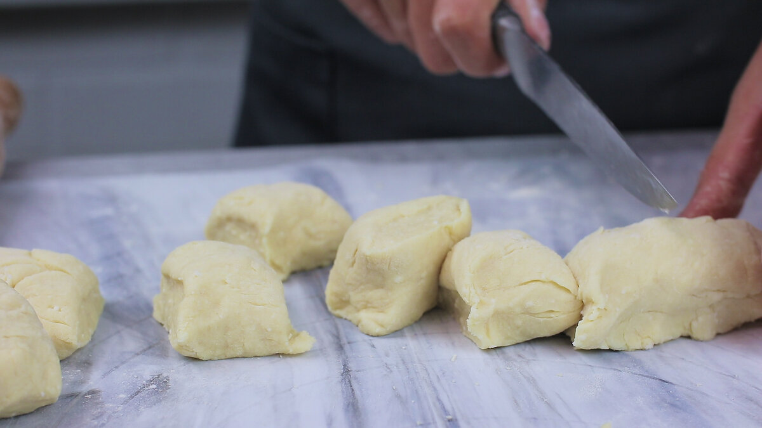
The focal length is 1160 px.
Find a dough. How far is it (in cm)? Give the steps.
Pixel: (225, 303)
Opposite edges: (162, 272), (312, 345)
Apparent span = sqrt((312 - 162)**2 + (345 - 272)**2) = 167 px
Physical span ~ 8.0 cm
Distance = focal length * physical span / apparent span = 1160 * 8.0 / 167 = 55.6 cm
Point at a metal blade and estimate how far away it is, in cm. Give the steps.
Pixel: (575, 111)
Opposite edges: (493, 15), (665, 210)
Apparent span = sqrt((665 - 493)**2 + (210 - 15)**2) = 260 px
Physical span ~ 14.4 cm
Distance = focal length * physical span / apparent span = 1160 * 14.4 / 260 = 64.2 cm
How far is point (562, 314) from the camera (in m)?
0.559
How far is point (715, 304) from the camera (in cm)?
57.4
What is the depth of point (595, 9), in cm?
83.2
